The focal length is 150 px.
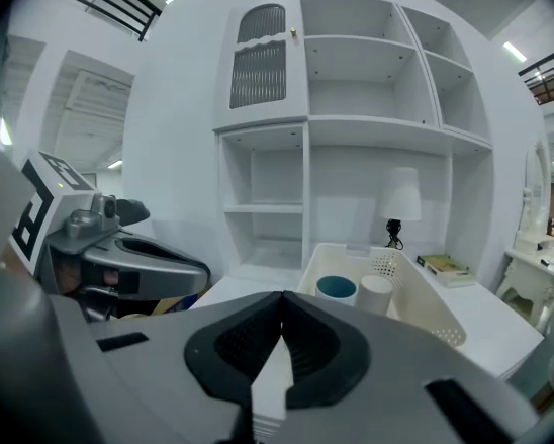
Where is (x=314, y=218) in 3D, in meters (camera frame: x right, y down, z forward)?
(0.170, -0.013, 0.671)

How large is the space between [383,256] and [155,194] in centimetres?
132.7

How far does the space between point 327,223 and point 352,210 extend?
0.12m

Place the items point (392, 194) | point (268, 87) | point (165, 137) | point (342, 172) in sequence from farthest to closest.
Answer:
1. point (165, 137)
2. point (342, 172)
3. point (392, 194)
4. point (268, 87)

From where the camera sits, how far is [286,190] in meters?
0.66

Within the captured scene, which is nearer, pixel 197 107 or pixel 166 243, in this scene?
pixel 197 107

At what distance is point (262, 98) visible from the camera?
37.4cm

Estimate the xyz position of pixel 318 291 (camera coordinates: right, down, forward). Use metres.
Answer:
(0.076, 0.129, 0.261)

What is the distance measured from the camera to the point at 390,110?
1.536ft

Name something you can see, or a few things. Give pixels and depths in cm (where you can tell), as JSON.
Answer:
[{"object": "white cup", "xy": [375, 292], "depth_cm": 27.8}, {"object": "basket", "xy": [449, 321]}, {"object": "blue cup", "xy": [337, 288], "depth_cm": 29.3}]

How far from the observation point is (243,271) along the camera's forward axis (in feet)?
1.86

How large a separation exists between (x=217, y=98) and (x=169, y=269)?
546 mm

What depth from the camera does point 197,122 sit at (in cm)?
73.0

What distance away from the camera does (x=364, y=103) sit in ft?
1.62

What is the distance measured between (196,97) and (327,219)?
39.83 inches

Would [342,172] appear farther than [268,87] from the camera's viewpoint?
Yes

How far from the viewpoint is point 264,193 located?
0.69 m

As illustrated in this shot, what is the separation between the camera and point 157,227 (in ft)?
3.20
